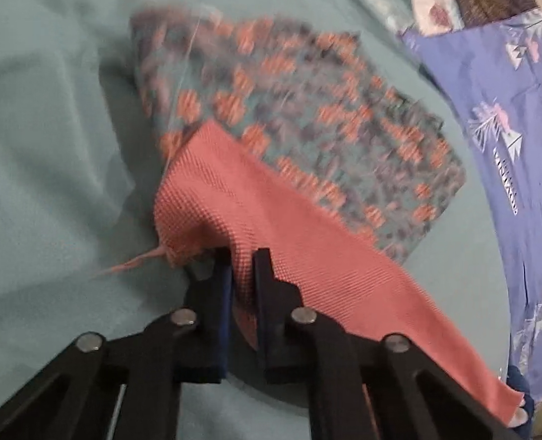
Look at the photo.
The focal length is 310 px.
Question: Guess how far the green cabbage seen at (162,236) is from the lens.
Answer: I can't answer that: there isn't a green cabbage in the photo.

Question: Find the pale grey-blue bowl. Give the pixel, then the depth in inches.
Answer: This photo doesn't show any pale grey-blue bowl.

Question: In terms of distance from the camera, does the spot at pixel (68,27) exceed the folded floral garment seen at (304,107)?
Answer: no

